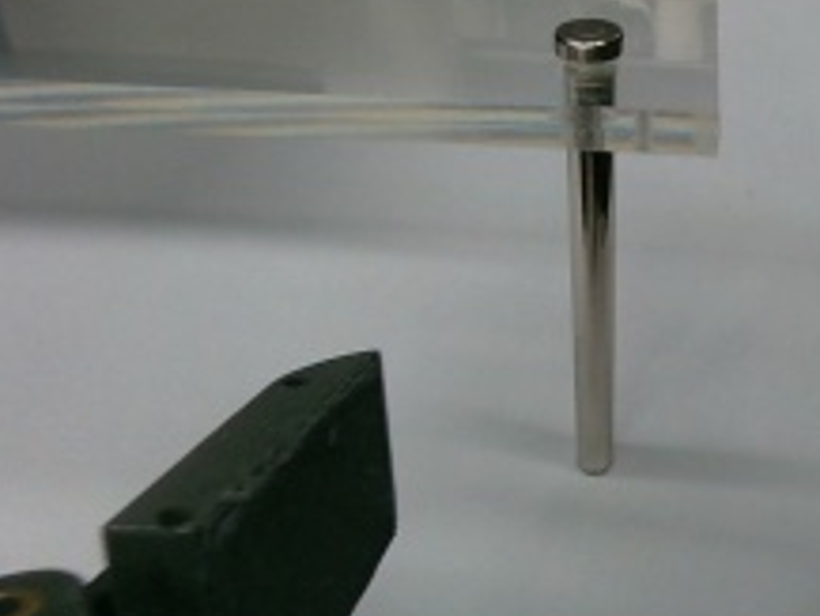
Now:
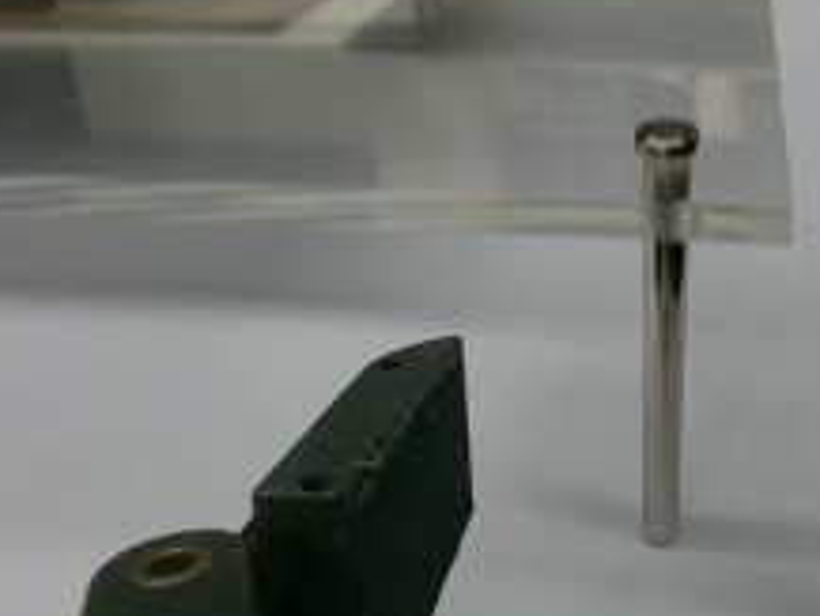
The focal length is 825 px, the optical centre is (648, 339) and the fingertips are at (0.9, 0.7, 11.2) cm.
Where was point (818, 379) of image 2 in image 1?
[761, 304]
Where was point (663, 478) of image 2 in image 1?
[596, 406]
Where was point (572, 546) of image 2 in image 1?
[504, 476]
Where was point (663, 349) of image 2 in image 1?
[592, 273]
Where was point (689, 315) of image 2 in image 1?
[626, 237]
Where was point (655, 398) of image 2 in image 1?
[585, 324]
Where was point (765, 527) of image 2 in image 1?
[704, 455]
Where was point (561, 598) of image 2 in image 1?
[492, 530]
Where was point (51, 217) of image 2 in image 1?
out of view
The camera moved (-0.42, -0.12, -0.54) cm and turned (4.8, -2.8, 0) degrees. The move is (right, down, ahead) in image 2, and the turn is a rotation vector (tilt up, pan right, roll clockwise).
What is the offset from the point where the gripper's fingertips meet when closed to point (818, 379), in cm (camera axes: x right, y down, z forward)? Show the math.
Same point in image 1: (761, 304)
Lens distortion: small
With the camera's turn undone = (761, 304) rotated by (-4.8, 2.8, 0) degrees = (802, 373)
Disparity in x = 802 - 818 = -16 px
Pixels from centre = 802 - 648 = 154 px
Depth = (focal length * move right - pixels from centre * move ahead) / disparity = (825 * (-0.42) - 154 * (-0.54)) / (-16) = (-346.5 - (-83.16)) / (-16) = -263.34 / (-16) = 16.5 cm
Right of the camera = (x - centre x) * depth / focal length = (818 - 648) * 16.5 / 825 = 3.4 cm
Down from the camera = (y - centre y) * depth / focal length = (379 - 339) * 16.5 / 825 = 0.8 cm
From the fingertips = (right, down, depth) - fingertips = (3.4, 0.8, 16.5) - (0.9, 0.7, 11.2) = (2.5, 0.1, 5.3) cm
If I closed now, would that point be between the fingertips? no
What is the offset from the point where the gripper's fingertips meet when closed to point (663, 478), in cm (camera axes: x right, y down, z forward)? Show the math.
Same point in image 1: (596, 406)
Lens distortion: small
With the camera's turn undone = (596, 406) rotated by (-4.8, 2.8, 0) degrees = (636, 476)
Disparity in x = 636 - 663 = -27 px
Pixels from centre = 636 - 648 = -12 px
Depth = (focal length * move right - pixels from centre * move ahead) / disparity = (825 * (-0.42) - (-12) * (-0.54)) / (-27) = (-346.5 - 6.48) / (-27) = -352.98 / (-27) = 13.1 cm
Right of the camera = (x - centre x) * depth / focal length = (663 - 648) * 13.1 / 825 = 0.2 cm
Down from the camera = (y - centre y) * depth / focal length = (478 - 339) * 13.1 / 825 = 2.2 cm
From the fingertips = (right, down, depth) - fingertips = (0.2, 2.2, 13.1) - (0.9, 0.7, 11.2) = (-0.7, 1.5, 1.9) cm
If I closed now, would that point be between the fingertips? no
